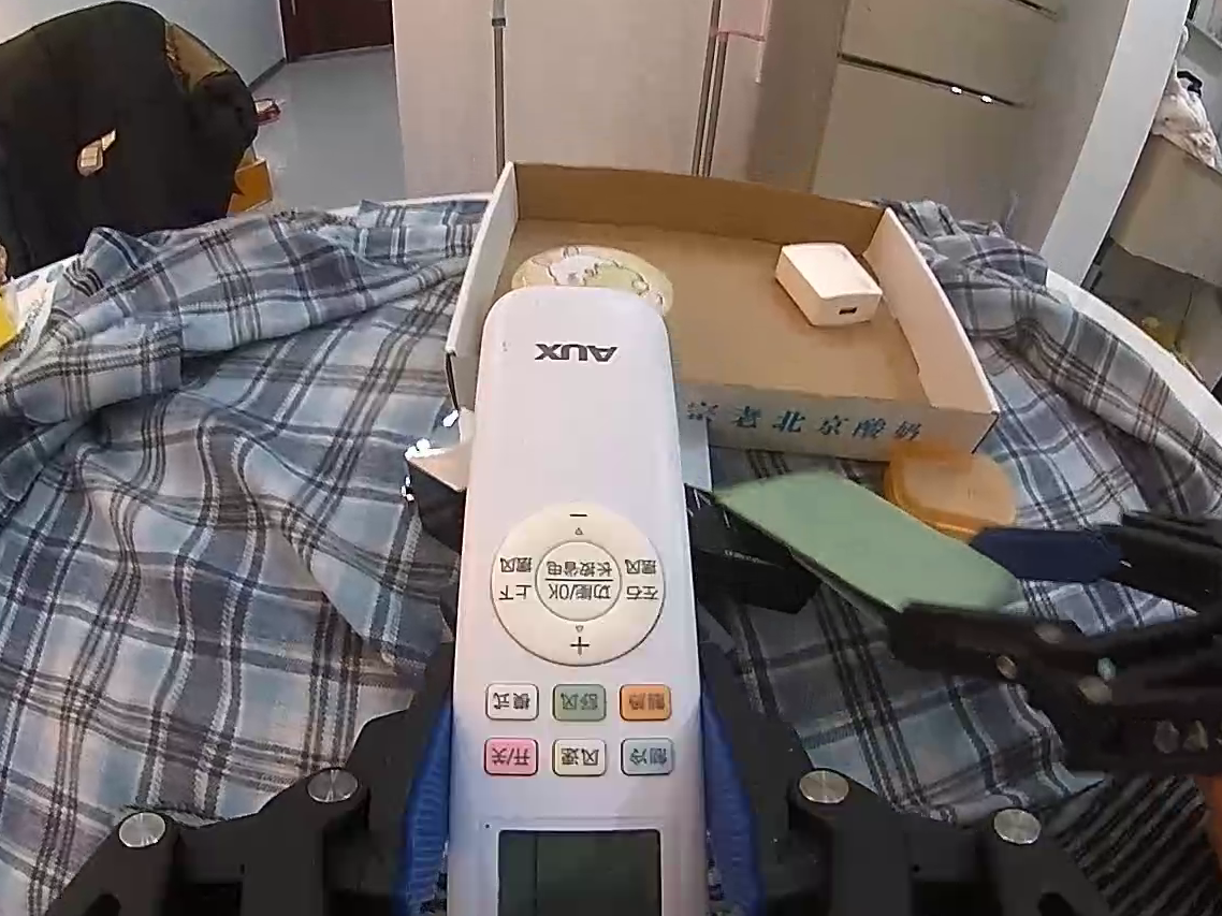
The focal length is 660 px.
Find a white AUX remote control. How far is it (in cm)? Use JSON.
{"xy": [575, 824], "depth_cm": 9.2}
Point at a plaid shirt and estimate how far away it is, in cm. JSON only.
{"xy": [150, 577], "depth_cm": 21.7}
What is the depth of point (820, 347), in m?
0.327
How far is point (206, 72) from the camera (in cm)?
100.5
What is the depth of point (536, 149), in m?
1.572
